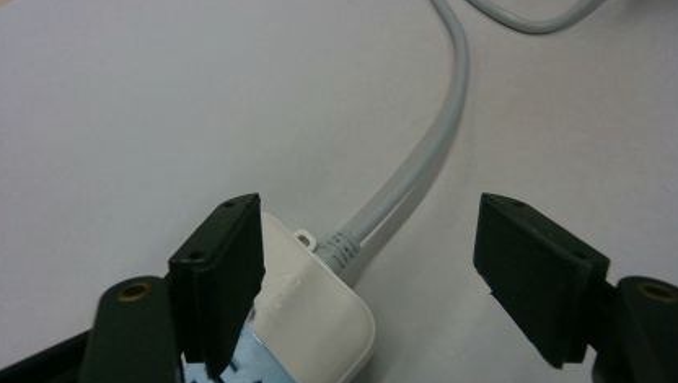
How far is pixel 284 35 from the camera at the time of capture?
0.861 ft

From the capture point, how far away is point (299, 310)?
0.422ft

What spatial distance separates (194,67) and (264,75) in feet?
0.174

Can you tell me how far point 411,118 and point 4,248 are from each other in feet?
0.751

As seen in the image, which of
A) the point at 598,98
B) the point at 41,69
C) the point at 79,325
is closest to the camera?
the point at 79,325

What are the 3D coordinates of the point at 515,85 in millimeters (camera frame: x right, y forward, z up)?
(111, 221, 66)

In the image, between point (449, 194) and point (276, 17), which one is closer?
point (449, 194)

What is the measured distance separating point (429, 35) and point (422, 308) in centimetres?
19.2

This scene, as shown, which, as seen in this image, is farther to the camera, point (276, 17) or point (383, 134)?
point (276, 17)

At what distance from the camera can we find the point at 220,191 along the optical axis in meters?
0.192

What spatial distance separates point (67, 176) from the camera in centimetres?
20.3

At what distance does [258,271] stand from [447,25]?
0.781 feet

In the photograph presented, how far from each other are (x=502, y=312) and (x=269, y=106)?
17.2cm

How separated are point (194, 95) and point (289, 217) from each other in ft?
0.382

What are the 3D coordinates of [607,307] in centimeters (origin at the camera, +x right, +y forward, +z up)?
(4.9, 6.4, -2.1)

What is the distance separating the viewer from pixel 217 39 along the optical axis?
0.264 metres

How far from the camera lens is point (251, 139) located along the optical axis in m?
0.210

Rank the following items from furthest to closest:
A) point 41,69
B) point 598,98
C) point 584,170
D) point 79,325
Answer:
point 41,69
point 598,98
point 584,170
point 79,325

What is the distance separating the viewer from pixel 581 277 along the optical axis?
0.064 metres

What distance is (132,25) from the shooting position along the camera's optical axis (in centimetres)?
27.9

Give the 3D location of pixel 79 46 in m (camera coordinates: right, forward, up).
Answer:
(-0.198, 0.268, 0.110)

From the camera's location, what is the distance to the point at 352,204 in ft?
0.601

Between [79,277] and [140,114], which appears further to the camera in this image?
[140,114]
